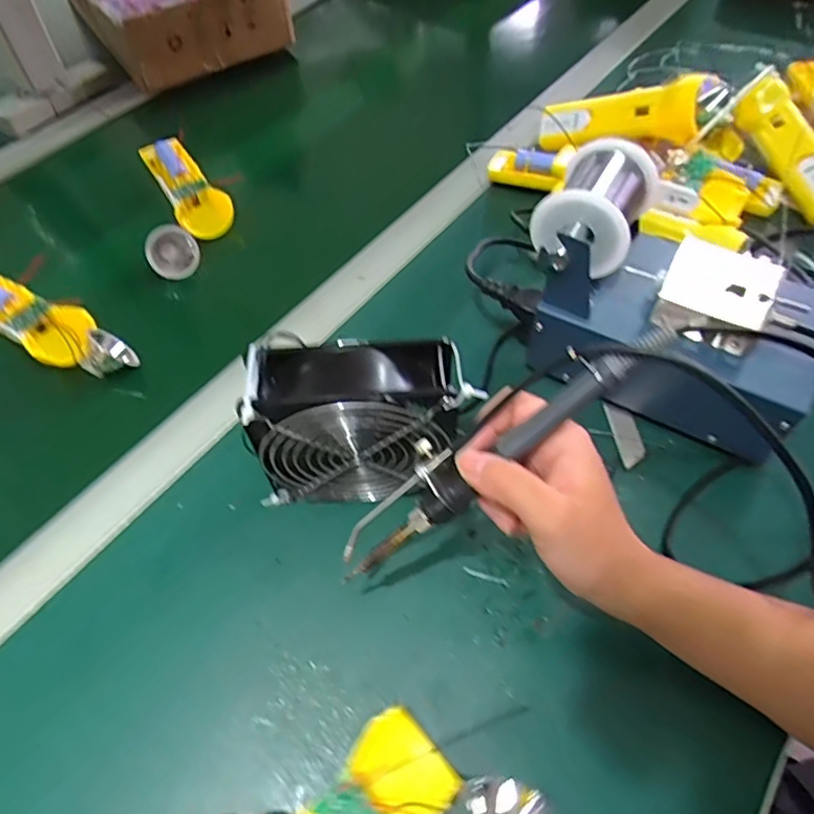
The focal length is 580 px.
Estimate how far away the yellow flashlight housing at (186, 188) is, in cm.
60.4
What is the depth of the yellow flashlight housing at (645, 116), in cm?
57.7
